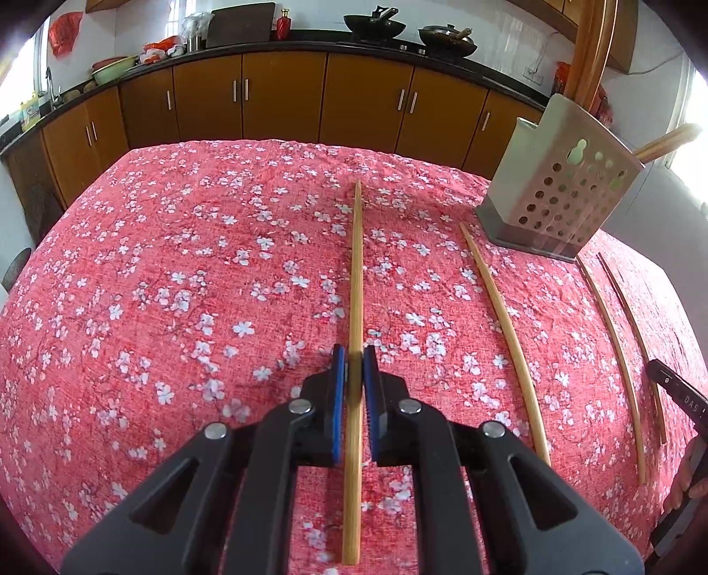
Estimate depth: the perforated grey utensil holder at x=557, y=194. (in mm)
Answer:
I'd say 168 mm.
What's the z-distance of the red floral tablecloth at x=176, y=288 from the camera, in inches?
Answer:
Roughly 5.5 in from the viewpoint.
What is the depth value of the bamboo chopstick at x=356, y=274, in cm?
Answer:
Looks like 16.4 cm.
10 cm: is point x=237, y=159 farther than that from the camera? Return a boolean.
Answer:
True
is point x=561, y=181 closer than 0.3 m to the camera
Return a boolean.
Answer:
True
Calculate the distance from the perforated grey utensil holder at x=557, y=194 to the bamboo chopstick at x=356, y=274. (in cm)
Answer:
18.1 cm
